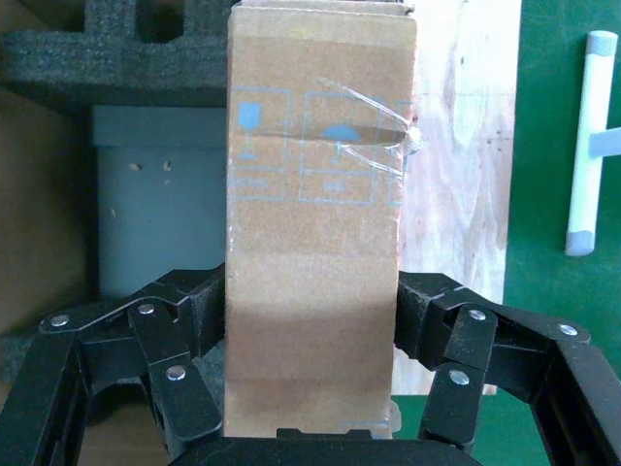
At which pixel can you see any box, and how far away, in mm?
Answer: [314, 244], 126 mm
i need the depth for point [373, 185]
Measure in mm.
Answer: ~126 mm
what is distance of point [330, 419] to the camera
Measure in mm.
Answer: ~133 mm
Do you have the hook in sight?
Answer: nope
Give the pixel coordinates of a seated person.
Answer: not in this picture
